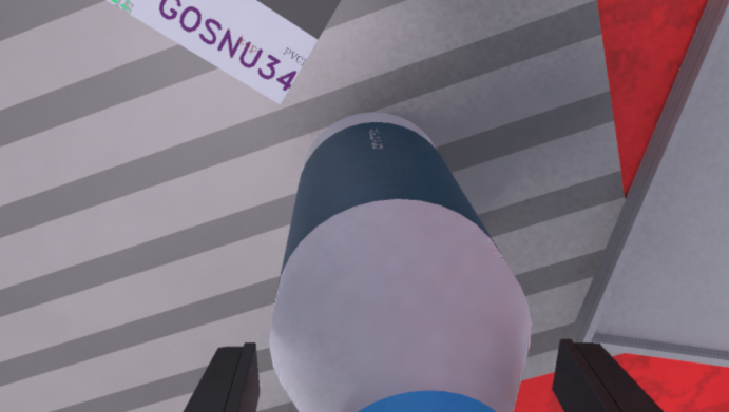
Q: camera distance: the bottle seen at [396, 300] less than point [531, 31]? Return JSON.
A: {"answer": true}
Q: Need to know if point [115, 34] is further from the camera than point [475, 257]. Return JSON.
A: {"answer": true}
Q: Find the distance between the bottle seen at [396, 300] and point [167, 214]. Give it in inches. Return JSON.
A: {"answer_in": 5.4}
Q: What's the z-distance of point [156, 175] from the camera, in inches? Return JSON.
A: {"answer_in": 7.4}
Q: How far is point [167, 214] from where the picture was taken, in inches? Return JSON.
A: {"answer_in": 7.7}
